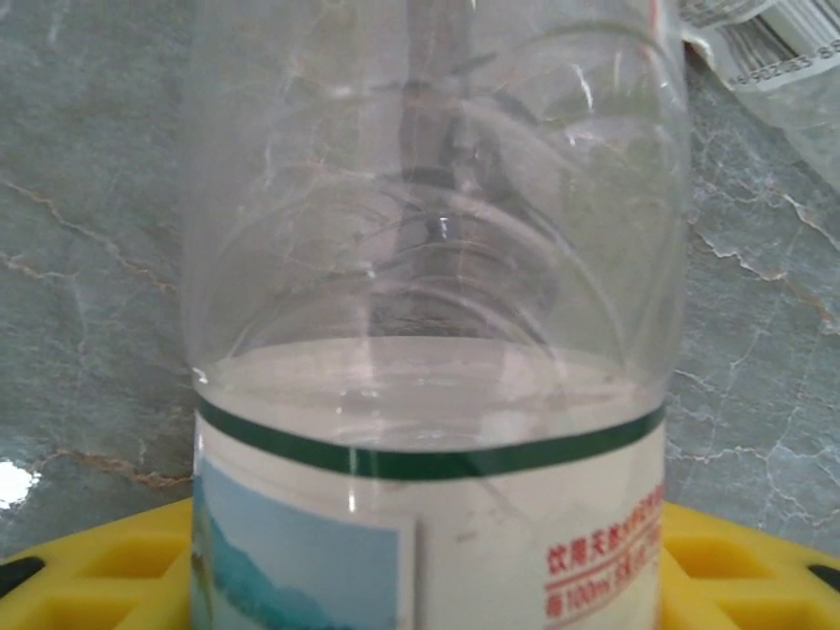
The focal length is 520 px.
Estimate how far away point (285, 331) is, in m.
0.100
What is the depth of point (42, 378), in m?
0.091
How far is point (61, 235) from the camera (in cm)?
9.1
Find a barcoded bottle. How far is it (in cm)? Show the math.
Location: (436, 187)
Endpoints: (184, 315), (680, 315)
Size in pixels = 680 - 184 = 496 px
Actual size: about 11.0 cm
Distance from the camera = focal length * actual size / size in pixels = 520 * 11.0 / 496 = 11.5 cm
